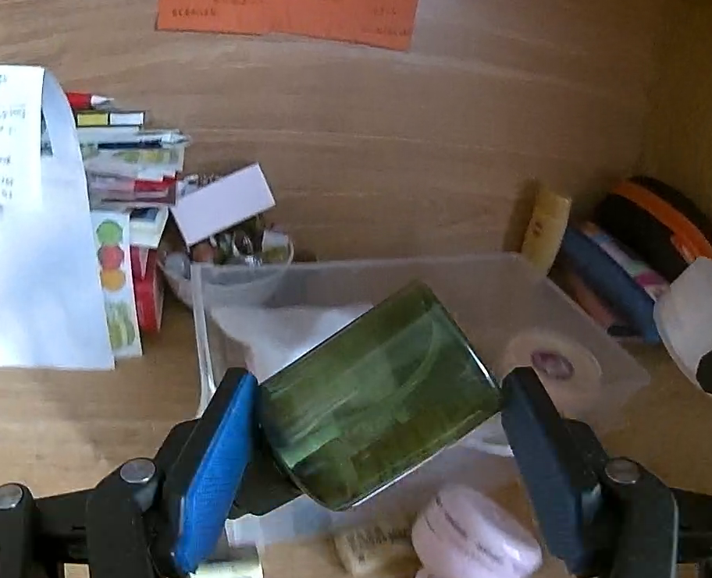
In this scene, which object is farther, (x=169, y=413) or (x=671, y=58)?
(x=671, y=58)

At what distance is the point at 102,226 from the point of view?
272 millimetres

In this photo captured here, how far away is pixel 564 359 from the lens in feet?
0.922

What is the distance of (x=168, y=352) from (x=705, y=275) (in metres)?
0.334

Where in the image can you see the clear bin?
(461,296)

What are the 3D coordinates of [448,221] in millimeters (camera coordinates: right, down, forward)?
(93, -68, 476)

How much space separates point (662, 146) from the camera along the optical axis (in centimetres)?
45.1

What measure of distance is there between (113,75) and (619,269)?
47.4 cm

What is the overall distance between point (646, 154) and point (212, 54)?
0.481 m

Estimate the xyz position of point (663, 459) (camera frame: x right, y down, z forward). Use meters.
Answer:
(0.229, 0.134, 0.292)

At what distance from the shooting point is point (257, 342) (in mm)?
248

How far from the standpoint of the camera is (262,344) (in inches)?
9.65

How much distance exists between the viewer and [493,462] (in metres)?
0.244

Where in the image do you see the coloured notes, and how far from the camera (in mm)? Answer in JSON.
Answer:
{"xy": [290, 1], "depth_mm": 321}

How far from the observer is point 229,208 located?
0.329m

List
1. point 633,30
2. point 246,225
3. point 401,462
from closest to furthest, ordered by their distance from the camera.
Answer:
point 401,462 → point 246,225 → point 633,30

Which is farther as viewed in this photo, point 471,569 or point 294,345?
point 294,345

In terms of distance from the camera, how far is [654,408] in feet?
1.116

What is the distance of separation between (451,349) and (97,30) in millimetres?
354

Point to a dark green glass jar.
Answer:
(375, 398)
